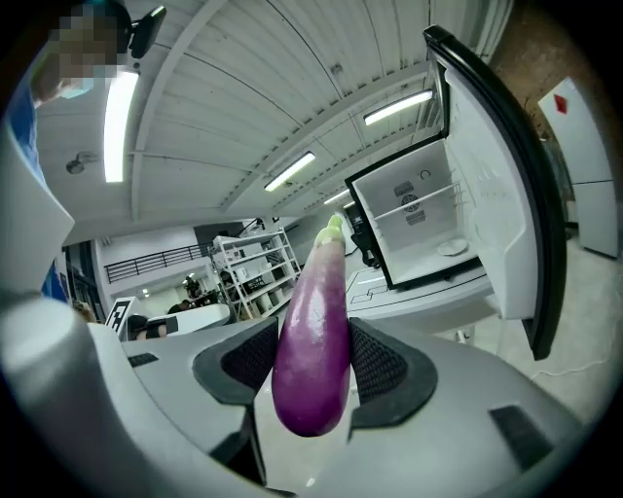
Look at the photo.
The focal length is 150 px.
The camera depth at the open white fridge seen at [419, 229] is sixty-one centimetres.
The camera depth at point [412, 306] is forty-one centimetres.
The camera depth at point [309, 230] is six hundred eight centimetres.
The camera depth at point [254, 122] is one hundred fifty-four centimetres.
The camera depth at point [360, 273] is ninety-nine centimetres.
The camera depth at point [296, 154] is two hundred sixty-four centimetres.
The distance from point [412, 306] to the open white fridge seen at [419, 229] is thirty-nine centimetres.
The straight-line distance between point [375, 149] and point [254, 122] is two hundred ninety-nine centimetres.
